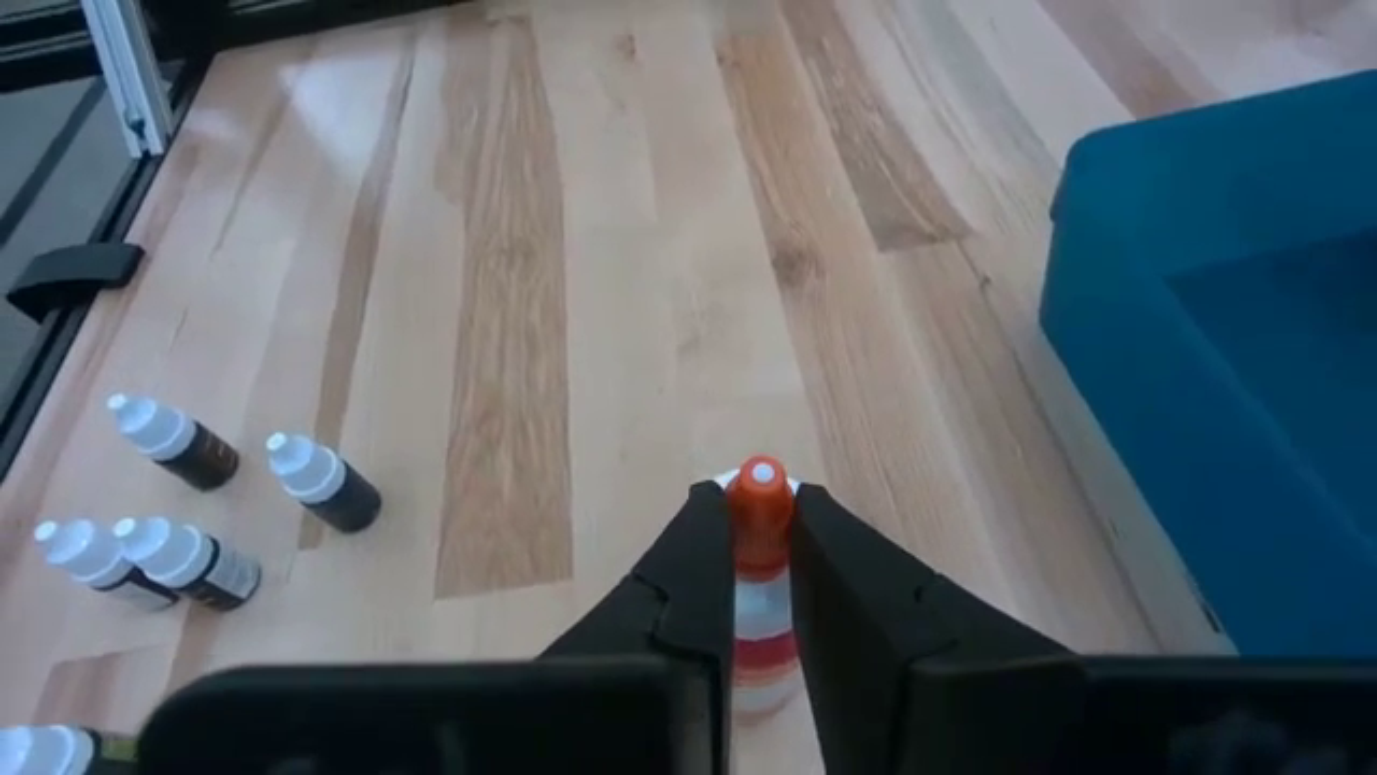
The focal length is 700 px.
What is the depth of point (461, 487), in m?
0.249
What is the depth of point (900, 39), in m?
0.368
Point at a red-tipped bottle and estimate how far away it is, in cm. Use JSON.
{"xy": [762, 610], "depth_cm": 11.9}
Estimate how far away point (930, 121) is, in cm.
32.8
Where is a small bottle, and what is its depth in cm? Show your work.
Pixel: (164, 433)
Edge pixels: (109, 397), (229, 477)
Size in pixels = sqrt((229 - 109)^2 + (477 - 397)^2) = 144 px
True size ≈ 4.8 cm
Depth = focal length * true size / size in pixels = 700 * 4.8 / 144 = 23.3 cm
